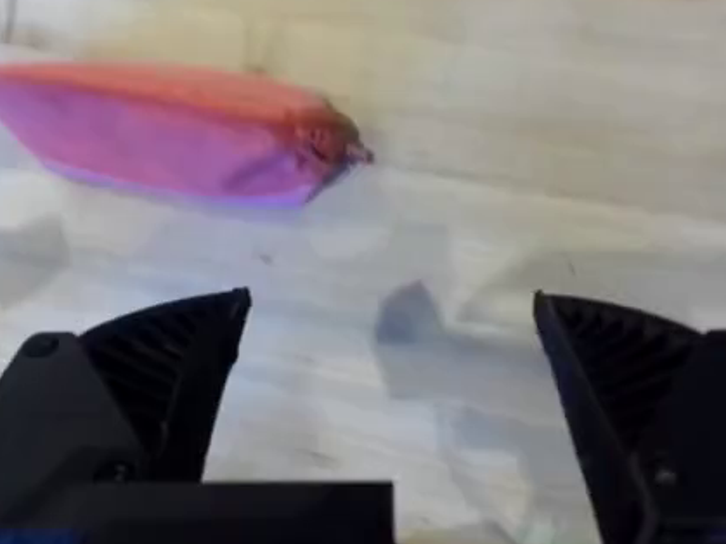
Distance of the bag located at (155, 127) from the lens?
~37.4 centimeters
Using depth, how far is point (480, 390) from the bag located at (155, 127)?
~25.7 centimeters
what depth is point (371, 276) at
~42.1 centimeters
